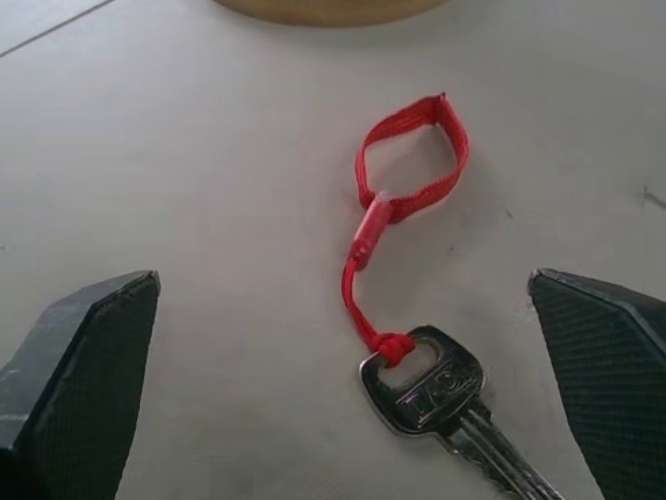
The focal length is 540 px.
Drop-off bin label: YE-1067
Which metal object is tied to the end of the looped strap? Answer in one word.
Key
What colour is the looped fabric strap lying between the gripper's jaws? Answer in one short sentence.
The looped strap is red.
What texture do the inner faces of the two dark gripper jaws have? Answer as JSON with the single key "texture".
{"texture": "fine ridges"}
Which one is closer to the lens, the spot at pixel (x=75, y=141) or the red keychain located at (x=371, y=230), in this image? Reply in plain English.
That's the red keychain located at (x=371, y=230).
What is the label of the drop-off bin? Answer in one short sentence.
The drop-off bin's label is YE-1067.
